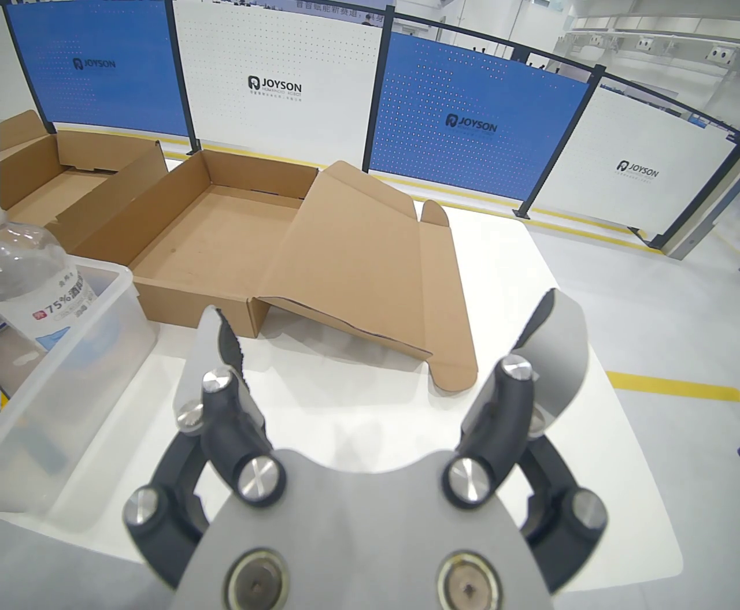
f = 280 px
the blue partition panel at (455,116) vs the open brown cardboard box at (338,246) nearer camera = open brown cardboard box
